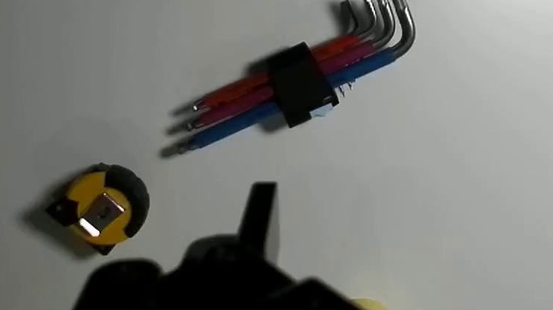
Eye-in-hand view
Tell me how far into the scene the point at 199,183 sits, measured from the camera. 20.2 inches
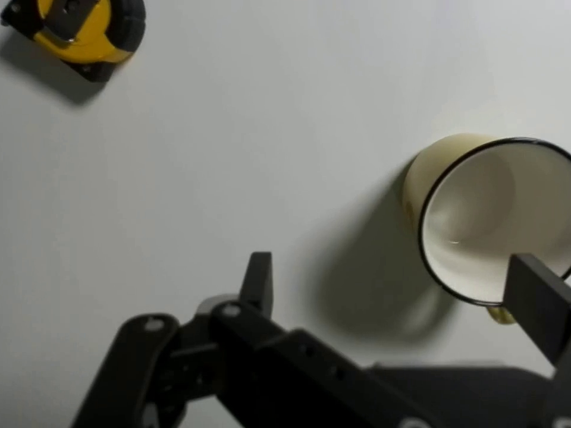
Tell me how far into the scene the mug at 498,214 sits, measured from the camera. 12.1 inches
